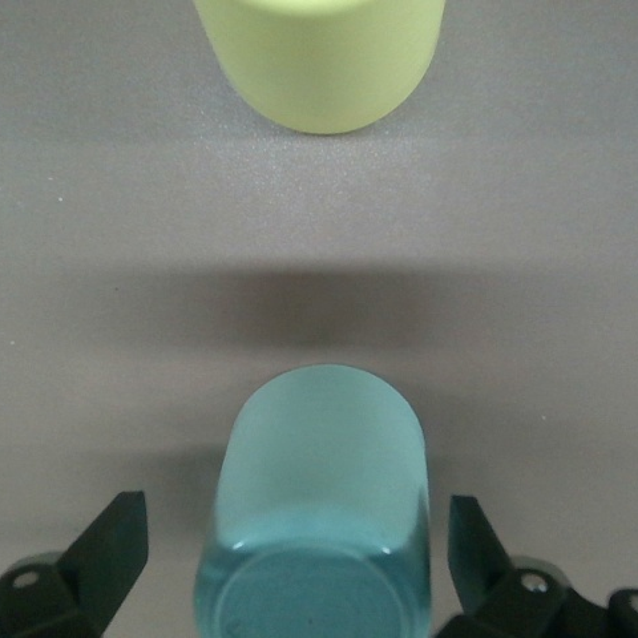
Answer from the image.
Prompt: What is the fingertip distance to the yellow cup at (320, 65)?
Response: 0.128 m

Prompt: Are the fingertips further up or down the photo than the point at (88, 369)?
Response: down

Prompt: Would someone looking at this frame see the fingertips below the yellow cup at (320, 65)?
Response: yes

